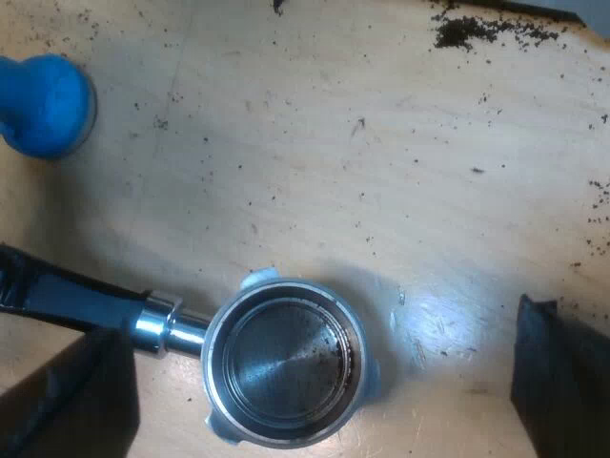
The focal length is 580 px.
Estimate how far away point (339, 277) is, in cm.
24.4
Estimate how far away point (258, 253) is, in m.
0.26
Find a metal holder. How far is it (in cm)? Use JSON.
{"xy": [284, 374], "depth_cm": 23.9}
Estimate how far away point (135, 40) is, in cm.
28.9
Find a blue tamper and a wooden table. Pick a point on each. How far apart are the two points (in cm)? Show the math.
Blue tamper: pixel (43, 103), depth ≈ 27.5 cm
Wooden table: pixel (315, 162), depth ≈ 25.4 cm
Offset across the image ≈ 13.0 cm
Depth offset = 27.5 − 25.4 = 2.1 cm
Straight-line distance = √(offset across the image² + depth offset²) = √(13.0² + 2.1²) = 13.2 cm
